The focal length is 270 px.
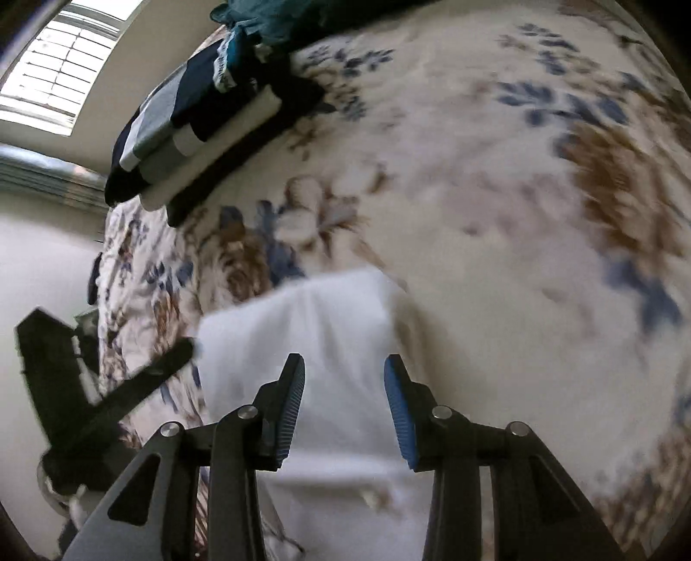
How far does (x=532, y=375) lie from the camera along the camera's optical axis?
0.139 m

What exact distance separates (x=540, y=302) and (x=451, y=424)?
13.1cm

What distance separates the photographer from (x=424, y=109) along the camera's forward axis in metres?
0.198

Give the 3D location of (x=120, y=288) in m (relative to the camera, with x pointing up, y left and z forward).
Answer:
(0.003, 0.578, 0.511)

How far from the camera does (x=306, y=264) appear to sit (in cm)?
24.4

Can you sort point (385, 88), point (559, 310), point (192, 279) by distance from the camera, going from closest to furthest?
1. point (559, 310)
2. point (385, 88)
3. point (192, 279)

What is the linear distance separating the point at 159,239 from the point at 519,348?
55.4cm

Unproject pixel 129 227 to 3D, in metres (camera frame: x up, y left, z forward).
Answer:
(0.169, 0.581, 0.535)

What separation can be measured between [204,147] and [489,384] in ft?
1.291

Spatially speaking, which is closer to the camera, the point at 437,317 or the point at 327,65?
the point at 437,317

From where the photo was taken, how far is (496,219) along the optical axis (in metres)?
0.166

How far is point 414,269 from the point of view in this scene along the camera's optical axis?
19.5 centimetres

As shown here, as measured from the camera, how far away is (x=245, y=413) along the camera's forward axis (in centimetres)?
7.3

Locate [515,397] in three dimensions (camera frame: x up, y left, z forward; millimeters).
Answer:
(-73, -117, 141)

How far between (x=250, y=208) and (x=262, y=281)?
0.096 m

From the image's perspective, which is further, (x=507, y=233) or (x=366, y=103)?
(x=366, y=103)

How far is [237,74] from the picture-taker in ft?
0.679

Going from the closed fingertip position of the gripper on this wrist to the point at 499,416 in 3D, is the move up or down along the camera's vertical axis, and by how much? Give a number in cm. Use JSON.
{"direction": "down", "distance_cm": 5.0}

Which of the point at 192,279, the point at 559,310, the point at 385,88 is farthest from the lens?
the point at 192,279

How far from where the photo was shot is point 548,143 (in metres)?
0.141

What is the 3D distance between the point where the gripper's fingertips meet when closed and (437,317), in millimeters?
85

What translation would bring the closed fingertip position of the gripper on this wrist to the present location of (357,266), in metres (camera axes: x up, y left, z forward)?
(0.056, -0.011, 0.090)

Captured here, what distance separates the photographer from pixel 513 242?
159 mm

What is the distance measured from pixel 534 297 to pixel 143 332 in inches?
22.94

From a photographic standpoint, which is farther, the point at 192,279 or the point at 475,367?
the point at 192,279

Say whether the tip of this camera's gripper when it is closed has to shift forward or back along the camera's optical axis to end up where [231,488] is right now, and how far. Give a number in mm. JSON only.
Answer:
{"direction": "back", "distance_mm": 84}

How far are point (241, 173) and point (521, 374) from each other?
37.6 cm
